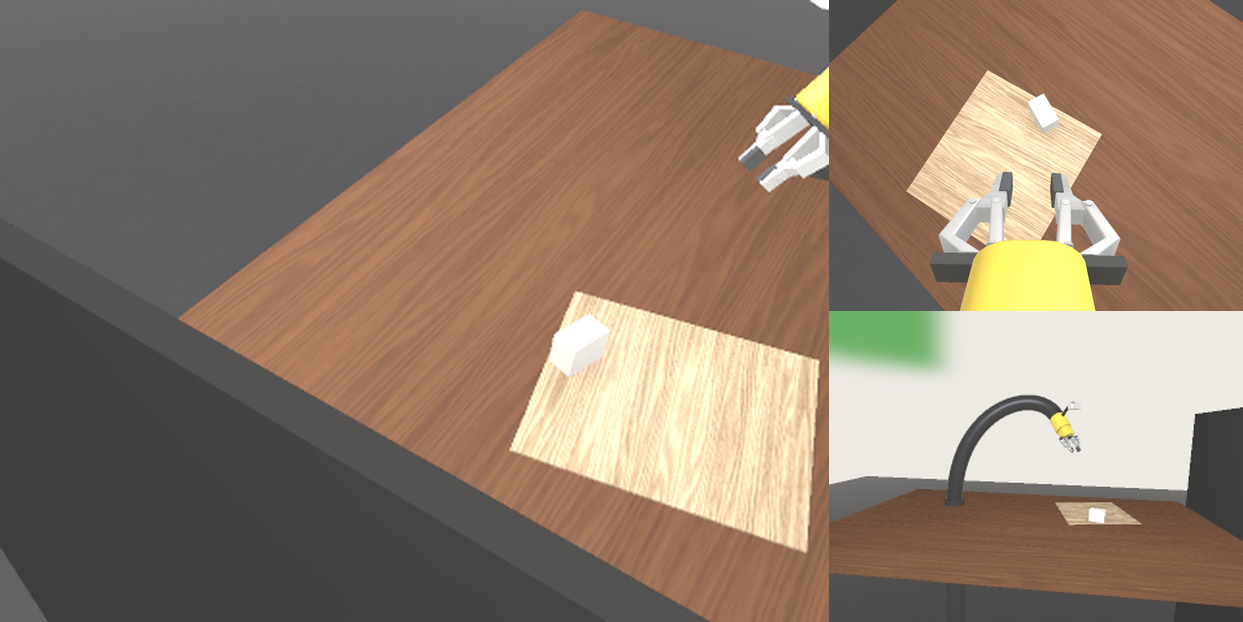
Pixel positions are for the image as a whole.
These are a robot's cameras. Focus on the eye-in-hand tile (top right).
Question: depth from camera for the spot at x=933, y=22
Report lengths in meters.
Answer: Around 0.500 m.

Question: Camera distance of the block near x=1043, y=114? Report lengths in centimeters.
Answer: Around 40.2 cm.

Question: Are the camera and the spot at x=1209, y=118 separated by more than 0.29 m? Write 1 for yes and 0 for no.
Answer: 1

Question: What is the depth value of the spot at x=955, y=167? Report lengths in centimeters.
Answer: Around 44.2 cm.

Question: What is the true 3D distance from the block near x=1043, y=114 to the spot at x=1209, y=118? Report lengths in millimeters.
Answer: Around 341 mm.

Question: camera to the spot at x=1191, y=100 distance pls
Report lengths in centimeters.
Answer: Around 44.2 cm.

